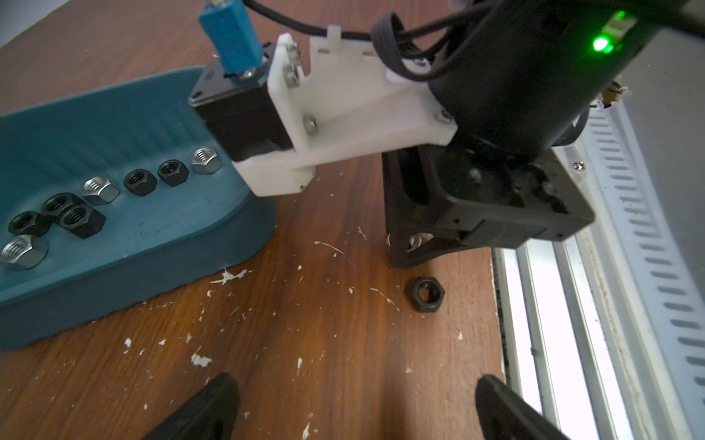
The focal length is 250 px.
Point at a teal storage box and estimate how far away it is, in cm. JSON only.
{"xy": [174, 234], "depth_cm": 13.3}
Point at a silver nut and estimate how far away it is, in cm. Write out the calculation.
Location: (206, 164)
Edges: (199, 148), (211, 173)
Span in pixels = √((211 − 199)² + (173 − 148)²) = 28 px
Real span ≈ 2.6 cm
Depth = focal length × real span ÷ span in pixels = 250 × 2.6 ÷ 28 = 23.2 cm
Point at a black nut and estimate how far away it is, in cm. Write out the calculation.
Location: (140, 180)
Edges: (129, 173), (151, 191)
Span in pixels = √((151 − 129)² + (191 − 173)²) = 28 px
Real span ≈ 2.6 cm
Depth = focal length × real span ÷ span in pixels = 250 × 2.6 ÷ 28 = 23.2 cm
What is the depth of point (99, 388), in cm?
15.9
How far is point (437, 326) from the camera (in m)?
0.169
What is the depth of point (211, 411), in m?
0.076
